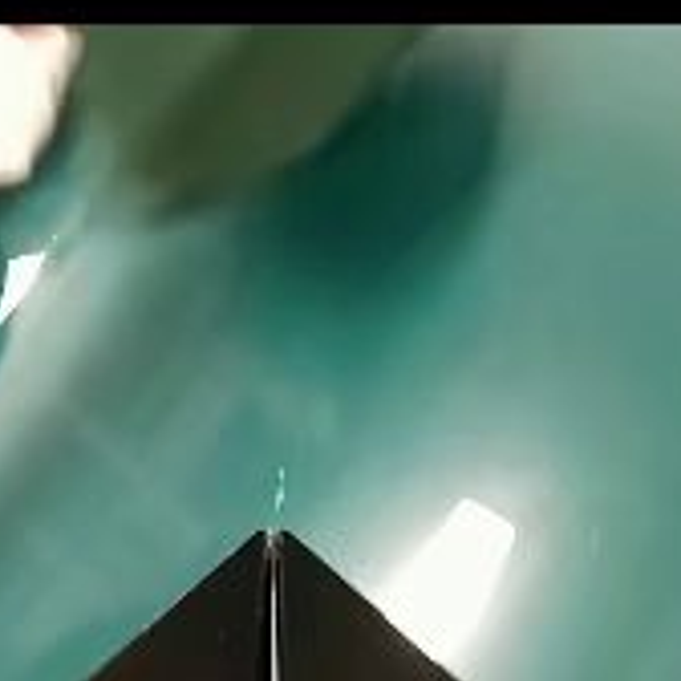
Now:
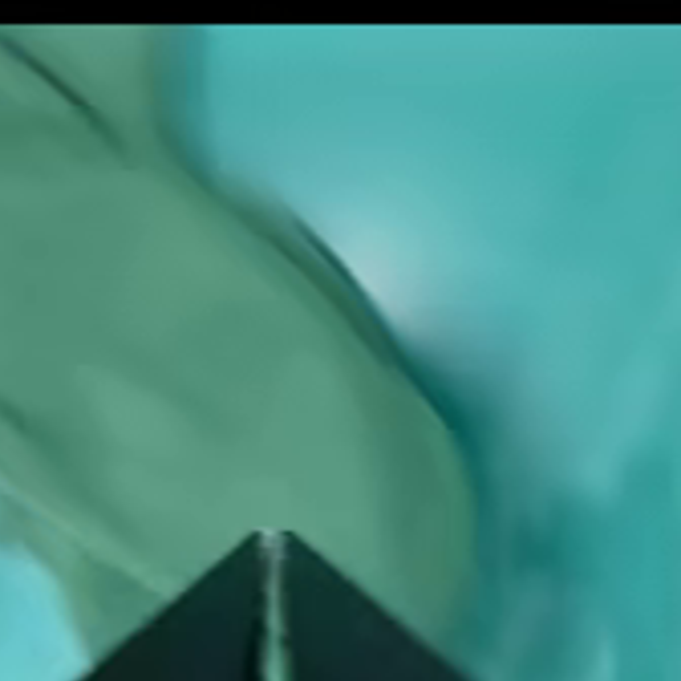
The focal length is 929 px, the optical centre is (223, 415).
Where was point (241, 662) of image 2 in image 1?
on the gripper
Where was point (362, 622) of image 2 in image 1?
on the gripper
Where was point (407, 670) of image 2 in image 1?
on the gripper
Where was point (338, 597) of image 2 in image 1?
on the gripper
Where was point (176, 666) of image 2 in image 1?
on the gripper
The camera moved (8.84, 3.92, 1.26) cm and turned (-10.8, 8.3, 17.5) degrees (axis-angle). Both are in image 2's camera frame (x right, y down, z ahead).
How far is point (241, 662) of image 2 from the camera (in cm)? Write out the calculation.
Match in image 1: it moves with the camera, so can't triangulate
Depth ≈ 11.9 cm
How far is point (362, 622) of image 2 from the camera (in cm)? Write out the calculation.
Match in image 1: it moves with the camera, so can't triangulate
Depth ≈ 12.9 cm
